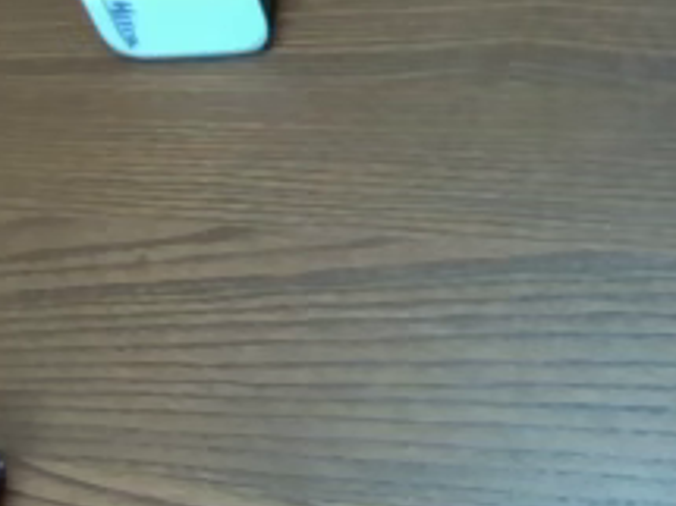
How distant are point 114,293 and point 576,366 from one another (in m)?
0.21

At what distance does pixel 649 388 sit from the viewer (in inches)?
15.76

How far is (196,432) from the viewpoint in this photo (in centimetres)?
43.7

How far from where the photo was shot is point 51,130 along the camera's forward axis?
52.5 cm

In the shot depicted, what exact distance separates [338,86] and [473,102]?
66 millimetres

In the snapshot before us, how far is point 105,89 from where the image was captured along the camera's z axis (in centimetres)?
52.8

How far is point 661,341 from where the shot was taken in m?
0.41

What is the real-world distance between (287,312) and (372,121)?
0.10m

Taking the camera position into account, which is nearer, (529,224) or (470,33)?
(529,224)

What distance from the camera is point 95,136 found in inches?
20.36

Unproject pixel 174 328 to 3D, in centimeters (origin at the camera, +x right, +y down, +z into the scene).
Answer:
(-7.5, 3.5, 46.0)

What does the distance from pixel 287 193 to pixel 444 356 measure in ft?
0.36

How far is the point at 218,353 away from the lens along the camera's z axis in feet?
1.48

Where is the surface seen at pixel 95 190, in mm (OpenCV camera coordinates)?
(-120, -31, 503)

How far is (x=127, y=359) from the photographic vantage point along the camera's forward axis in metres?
0.46

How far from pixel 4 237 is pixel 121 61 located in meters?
0.11

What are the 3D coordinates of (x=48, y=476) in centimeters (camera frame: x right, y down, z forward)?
(-12.9, 10.0, 44.5)

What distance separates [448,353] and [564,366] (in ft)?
0.15

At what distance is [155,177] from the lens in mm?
498
